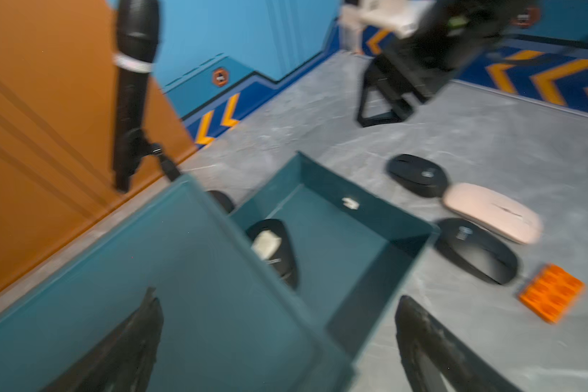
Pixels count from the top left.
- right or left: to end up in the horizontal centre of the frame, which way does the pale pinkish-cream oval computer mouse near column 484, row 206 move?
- Left
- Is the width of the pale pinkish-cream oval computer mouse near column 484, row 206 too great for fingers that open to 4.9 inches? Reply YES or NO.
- NO
